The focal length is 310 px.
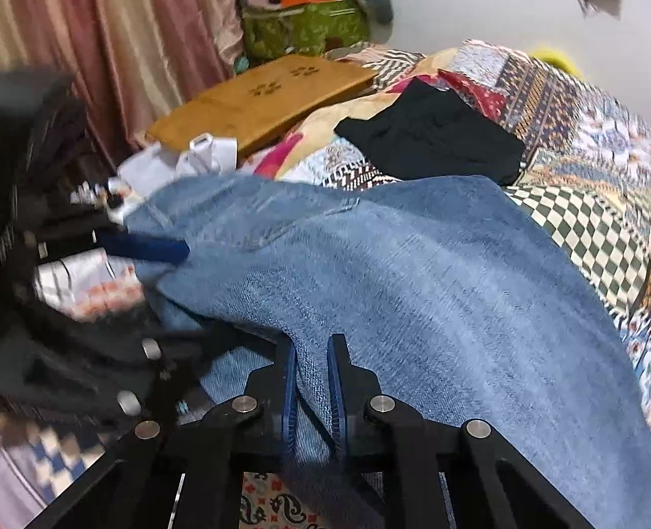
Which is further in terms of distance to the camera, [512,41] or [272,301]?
[512,41]

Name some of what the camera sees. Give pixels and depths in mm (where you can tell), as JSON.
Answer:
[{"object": "green bag", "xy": [302, 25], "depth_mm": 1145}, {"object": "jeans", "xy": [418, 288]}]

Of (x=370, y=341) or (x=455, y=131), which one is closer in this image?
(x=370, y=341)

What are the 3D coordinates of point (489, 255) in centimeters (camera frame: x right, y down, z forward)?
(10.6, -0.6, 18.2)

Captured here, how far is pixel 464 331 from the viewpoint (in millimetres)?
143

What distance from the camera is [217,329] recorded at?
0.453ft

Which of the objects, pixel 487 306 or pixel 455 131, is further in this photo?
pixel 455 131

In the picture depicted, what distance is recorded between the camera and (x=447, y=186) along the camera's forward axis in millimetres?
231

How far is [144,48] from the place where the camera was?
1.028 metres

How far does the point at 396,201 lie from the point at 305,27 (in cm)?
140.3

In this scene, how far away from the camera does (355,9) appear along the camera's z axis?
1.204m

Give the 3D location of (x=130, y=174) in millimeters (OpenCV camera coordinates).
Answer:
(-502, -238, 669)

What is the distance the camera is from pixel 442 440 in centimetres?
6.8

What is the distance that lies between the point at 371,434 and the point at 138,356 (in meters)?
0.089

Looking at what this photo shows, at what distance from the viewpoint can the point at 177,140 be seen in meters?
0.557

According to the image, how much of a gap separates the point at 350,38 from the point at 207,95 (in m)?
1.060

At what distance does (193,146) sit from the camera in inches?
19.91

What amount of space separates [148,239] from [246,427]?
0.138 metres
